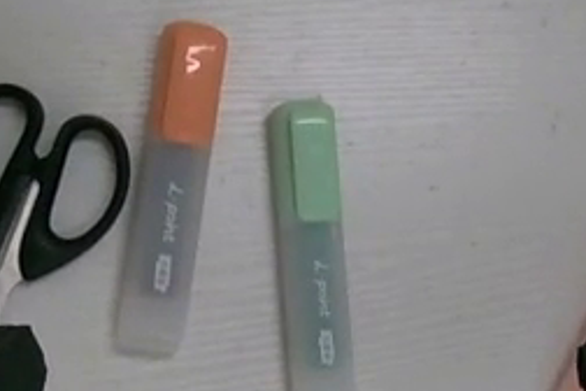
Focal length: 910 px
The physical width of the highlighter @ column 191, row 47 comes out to 2.2 centimeters.
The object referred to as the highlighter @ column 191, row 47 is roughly 11.8 centimeters long.
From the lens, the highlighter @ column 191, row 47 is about 32.3 centimeters away.
